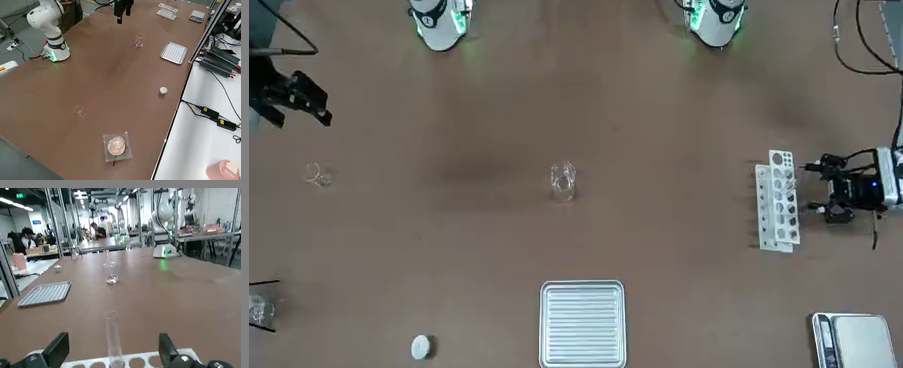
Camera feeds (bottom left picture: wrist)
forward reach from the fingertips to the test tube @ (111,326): 1.3in
